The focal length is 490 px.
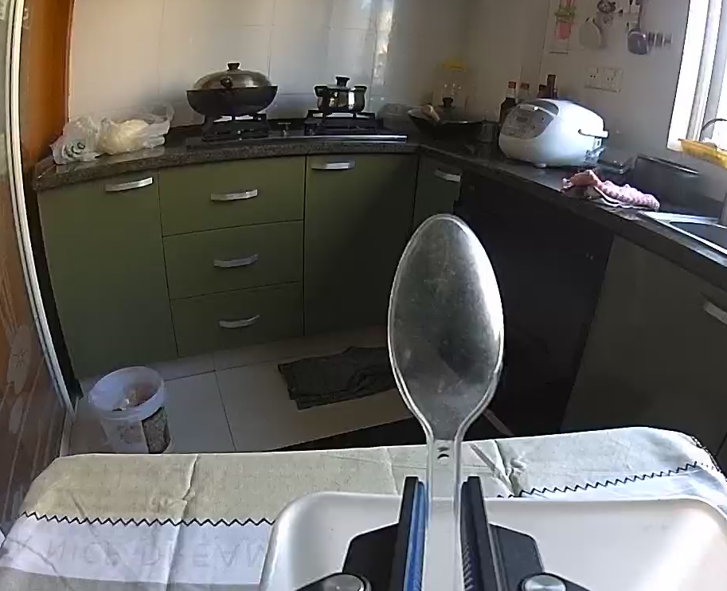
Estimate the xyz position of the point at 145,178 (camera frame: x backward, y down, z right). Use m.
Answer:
(-1.361, -0.369, -0.666)

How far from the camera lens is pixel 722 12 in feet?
3.568

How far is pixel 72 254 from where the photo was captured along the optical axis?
135.5 cm

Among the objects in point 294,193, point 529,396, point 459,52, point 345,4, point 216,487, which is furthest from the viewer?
point 459,52

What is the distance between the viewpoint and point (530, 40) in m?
1.733

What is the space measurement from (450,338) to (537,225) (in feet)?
3.617

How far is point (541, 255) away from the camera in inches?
44.80

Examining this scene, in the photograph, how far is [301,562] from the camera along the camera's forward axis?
0.392ft

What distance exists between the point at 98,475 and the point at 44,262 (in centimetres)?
134.8

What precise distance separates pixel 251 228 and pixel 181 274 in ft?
0.885

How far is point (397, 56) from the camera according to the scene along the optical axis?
2026 millimetres

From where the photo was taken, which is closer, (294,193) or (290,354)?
(294,193)

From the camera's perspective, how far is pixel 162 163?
1.365 meters

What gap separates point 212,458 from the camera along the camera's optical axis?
0.360 m

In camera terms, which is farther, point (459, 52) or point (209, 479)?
point (459, 52)

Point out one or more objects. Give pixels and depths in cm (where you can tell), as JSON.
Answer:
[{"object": "clear plastic spoon", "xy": [446, 322]}, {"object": "white utensil holder", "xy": [707, 569], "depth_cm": 10.9}]

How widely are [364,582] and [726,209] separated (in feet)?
4.423

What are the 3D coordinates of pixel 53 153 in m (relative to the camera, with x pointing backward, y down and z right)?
(-1.376, -0.517, -1.059)
